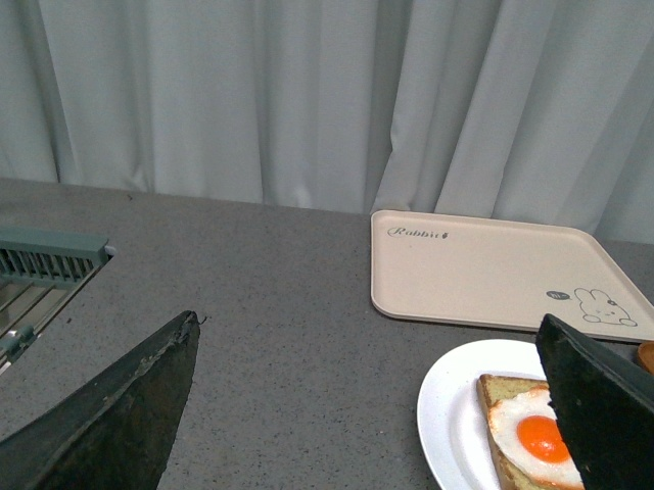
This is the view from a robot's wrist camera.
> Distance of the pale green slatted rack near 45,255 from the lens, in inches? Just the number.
24.2
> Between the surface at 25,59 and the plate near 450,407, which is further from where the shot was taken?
surface at 25,59
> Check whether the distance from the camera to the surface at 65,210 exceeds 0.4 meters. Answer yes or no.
yes
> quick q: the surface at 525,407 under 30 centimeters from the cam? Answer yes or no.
no
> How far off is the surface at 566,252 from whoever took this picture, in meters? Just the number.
0.663
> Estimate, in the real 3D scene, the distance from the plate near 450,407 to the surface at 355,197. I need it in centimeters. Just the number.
40.5
